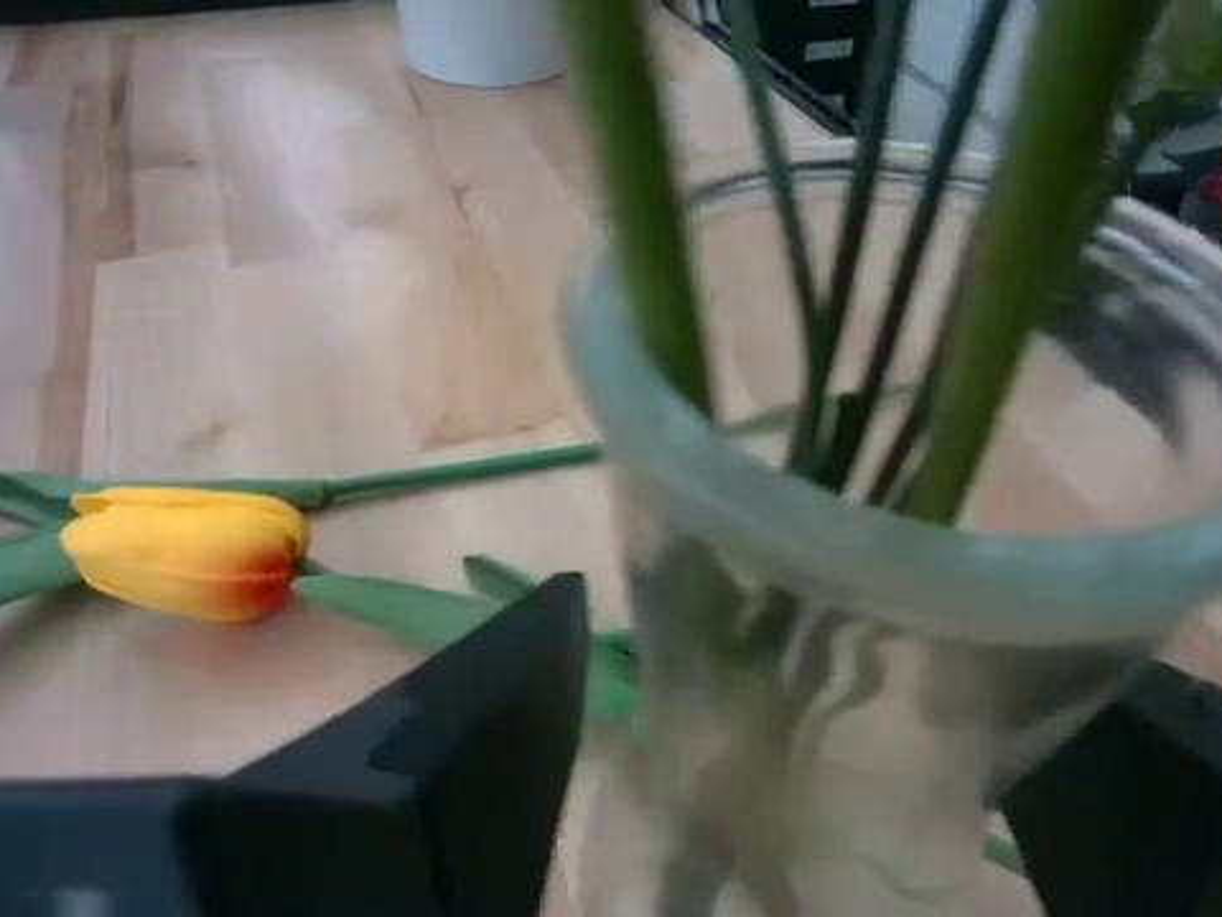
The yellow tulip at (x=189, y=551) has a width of 2.8 centimetres.
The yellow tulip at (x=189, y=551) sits 18.1 centimetres from the camera.
